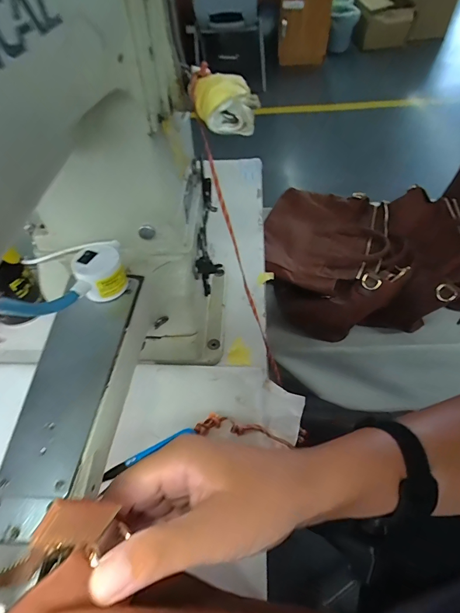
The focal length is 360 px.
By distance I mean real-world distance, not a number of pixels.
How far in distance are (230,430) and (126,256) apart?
0.19 metres

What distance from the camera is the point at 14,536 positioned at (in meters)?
0.19

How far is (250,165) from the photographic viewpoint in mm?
706

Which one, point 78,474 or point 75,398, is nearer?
point 78,474

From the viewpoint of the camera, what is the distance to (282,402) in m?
0.41

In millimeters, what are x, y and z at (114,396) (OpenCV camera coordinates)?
(-80, 62, 250)

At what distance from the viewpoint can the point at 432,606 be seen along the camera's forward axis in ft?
1.23

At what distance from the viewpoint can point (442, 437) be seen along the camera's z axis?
0.28 metres

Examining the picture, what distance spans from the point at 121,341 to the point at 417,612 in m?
0.42

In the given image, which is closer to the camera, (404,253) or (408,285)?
(408,285)

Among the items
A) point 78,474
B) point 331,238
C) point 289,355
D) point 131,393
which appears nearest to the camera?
point 78,474

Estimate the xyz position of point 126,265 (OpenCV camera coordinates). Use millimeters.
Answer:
(-91, -36, 320)

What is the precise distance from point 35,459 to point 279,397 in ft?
0.85

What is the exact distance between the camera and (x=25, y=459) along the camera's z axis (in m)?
0.21

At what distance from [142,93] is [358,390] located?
72.3 cm

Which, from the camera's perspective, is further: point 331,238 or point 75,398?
point 331,238

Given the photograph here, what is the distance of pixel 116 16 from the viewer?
0.19m

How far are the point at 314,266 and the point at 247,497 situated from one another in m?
0.55

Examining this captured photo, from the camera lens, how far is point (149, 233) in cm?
31.2

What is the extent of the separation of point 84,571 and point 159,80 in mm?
298

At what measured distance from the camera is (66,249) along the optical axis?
1.058 ft

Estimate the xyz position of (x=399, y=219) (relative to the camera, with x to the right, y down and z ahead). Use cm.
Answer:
(34.9, -17.9, 74.4)

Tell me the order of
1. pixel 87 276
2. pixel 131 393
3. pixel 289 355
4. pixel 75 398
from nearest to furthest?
pixel 75 398 < pixel 87 276 < pixel 131 393 < pixel 289 355
